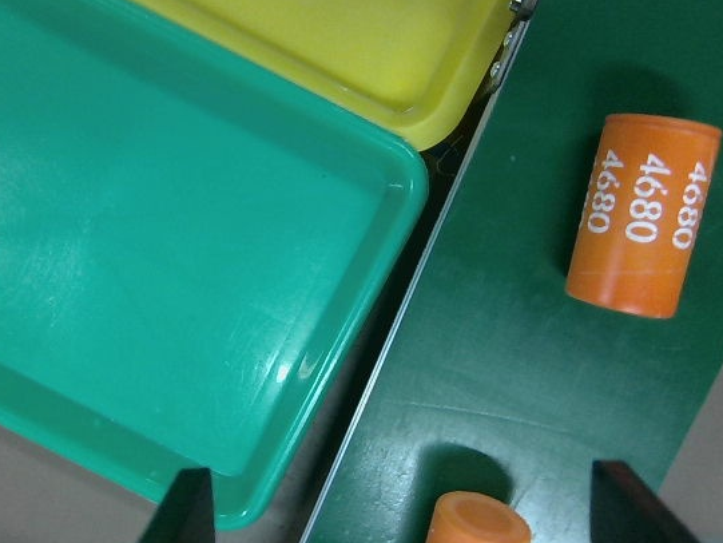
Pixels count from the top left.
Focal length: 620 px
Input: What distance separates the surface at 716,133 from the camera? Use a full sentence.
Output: The camera is separated from the surface at 716,133 by 9.7 inches.
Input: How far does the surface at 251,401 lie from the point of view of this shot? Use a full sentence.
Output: The surface at 251,401 has a depth from the camera of 14.9 inches.
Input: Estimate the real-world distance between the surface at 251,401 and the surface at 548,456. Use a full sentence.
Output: The distance separating the surface at 251,401 and the surface at 548,456 is roughly 6.8 inches.
